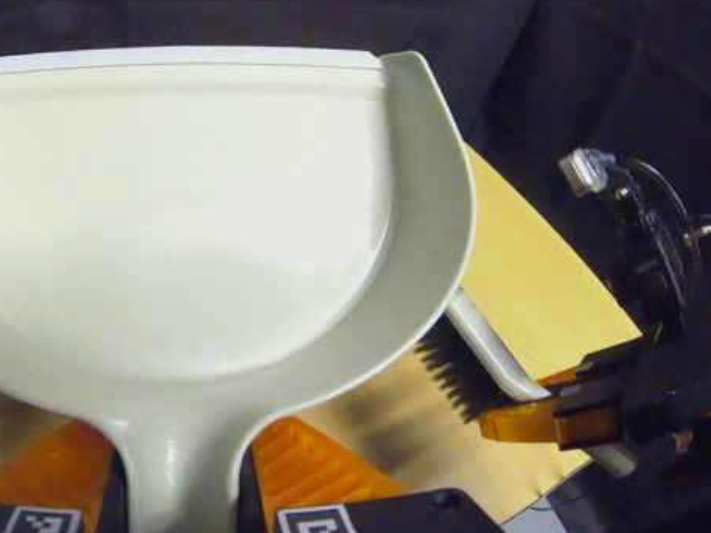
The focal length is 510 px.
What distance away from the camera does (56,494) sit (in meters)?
0.08

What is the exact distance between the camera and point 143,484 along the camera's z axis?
0.09m

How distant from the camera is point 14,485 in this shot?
0.08 metres

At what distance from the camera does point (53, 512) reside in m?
0.07

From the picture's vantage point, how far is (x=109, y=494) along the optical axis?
0.08 m
